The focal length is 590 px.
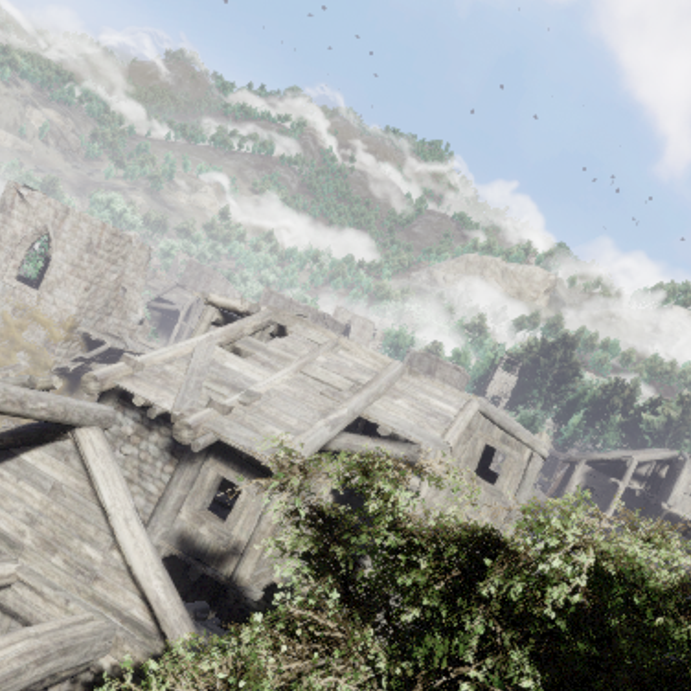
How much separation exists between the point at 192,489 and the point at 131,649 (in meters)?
4.62

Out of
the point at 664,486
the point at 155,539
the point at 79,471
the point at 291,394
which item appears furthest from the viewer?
the point at 664,486

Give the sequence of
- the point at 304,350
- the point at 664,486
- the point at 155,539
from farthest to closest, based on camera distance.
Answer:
the point at 664,486, the point at 304,350, the point at 155,539

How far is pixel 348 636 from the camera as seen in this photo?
5.52m

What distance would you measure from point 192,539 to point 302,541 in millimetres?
7533

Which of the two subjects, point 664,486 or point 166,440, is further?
point 664,486

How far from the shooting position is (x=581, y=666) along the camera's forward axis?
5.15 m

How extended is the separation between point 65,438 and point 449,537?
25.1 ft

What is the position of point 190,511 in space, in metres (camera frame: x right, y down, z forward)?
(-3.38, 3.76, 13.28)

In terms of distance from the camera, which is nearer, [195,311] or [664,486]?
[664,486]

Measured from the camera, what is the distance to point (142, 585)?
30.3 ft

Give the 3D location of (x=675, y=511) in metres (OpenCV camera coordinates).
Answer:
(17.67, 8.92, 28.76)

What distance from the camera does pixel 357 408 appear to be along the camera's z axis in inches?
567

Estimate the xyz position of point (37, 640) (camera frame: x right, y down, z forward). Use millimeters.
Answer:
(-4204, 4118, 8338)

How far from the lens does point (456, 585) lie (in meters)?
5.34

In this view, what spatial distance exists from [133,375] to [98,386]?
2.66 ft

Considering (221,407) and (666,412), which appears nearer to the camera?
(221,407)

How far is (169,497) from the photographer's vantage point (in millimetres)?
13303

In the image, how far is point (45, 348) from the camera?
29.6 meters

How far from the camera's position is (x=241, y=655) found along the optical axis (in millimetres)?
4896

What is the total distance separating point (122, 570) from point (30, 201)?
2609 centimetres

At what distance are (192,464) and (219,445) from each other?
0.70 meters

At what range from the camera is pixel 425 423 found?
1488cm
